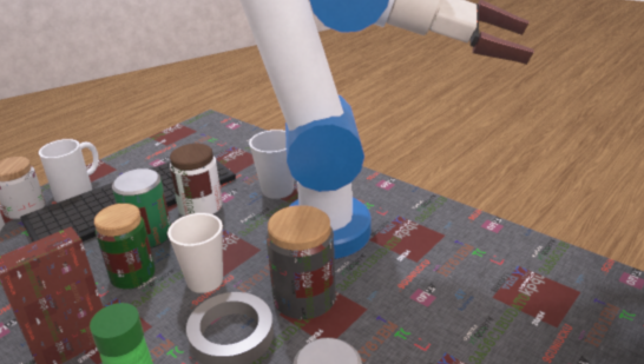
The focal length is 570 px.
Give me the range from the camera to the can @ 146,199. [centimeters]

85.9 centimetres.

Give me the range from the camera to the box @ 51,296. [centimeters]

66.7 centimetres.

Give me the range from the camera to the cup @ 199,256. [centimeters]

77.1 centimetres.

Give me the range from the camera to the spot at 13,158. [centimeters]

98.4 centimetres.

Give me the range from the camera to the spot at 393,99. [centimeters]

287.9 centimetres.

Give me the range from the camera to the jar @ 17,186. [centimeters]

95.3 centimetres.

